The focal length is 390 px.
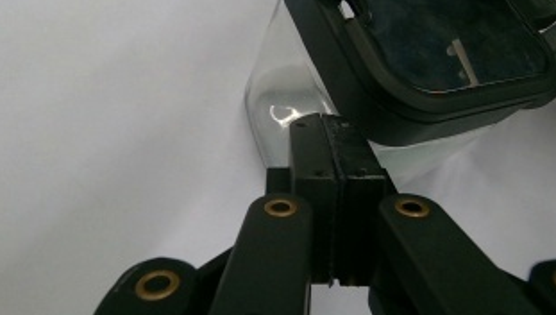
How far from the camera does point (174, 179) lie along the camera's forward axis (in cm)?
15.7

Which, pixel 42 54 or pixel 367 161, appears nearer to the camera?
pixel 367 161

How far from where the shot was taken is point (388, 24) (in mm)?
109

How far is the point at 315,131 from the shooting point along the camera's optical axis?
0.343ft

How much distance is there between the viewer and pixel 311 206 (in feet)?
0.27

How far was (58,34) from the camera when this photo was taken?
17.1 cm

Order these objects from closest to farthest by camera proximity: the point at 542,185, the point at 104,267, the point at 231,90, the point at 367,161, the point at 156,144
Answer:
the point at 367,161, the point at 104,267, the point at 156,144, the point at 231,90, the point at 542,185

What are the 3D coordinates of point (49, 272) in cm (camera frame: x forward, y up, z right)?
(13.0, -3.8, -7.6)

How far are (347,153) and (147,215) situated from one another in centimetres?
9.0

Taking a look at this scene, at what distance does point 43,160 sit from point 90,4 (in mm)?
83

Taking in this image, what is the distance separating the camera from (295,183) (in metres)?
0.08

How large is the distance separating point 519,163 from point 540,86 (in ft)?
0.42

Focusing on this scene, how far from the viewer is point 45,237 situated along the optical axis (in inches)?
5.30

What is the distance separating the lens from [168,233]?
147mm

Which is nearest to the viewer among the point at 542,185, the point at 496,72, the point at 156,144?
the point at 496,72

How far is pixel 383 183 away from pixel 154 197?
9.9 cm

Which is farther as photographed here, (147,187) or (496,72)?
(147,187)

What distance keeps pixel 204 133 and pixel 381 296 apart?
0.11 m

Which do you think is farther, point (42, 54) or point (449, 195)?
point (449, 195)

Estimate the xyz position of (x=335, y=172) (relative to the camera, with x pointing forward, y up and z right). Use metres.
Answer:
(0.085, -0.003, 0.013)

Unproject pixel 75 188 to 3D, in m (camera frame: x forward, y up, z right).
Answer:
(0.144, -0.012, -0.075)

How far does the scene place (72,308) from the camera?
12.8cm

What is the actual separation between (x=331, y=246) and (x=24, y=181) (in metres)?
0.12
